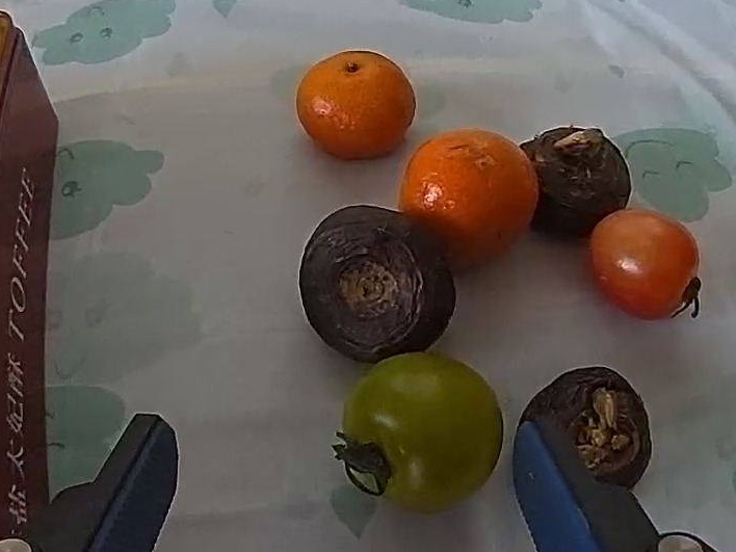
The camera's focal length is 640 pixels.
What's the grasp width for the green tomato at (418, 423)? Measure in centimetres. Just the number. 3.6
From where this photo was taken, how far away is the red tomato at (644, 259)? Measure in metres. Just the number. 0.160
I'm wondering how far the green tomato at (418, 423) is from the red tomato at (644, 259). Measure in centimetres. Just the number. 8.0
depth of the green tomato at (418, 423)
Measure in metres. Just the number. 0.130
